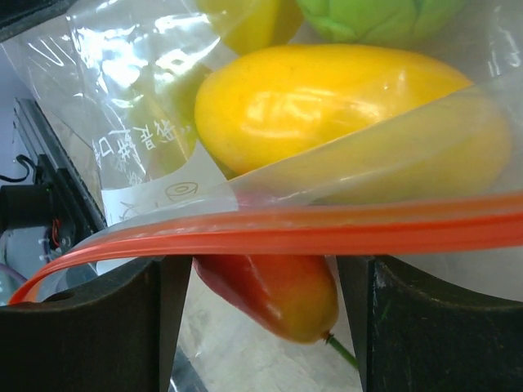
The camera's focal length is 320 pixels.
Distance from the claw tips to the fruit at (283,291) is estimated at 0.036 m.
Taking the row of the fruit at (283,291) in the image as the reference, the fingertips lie above it.
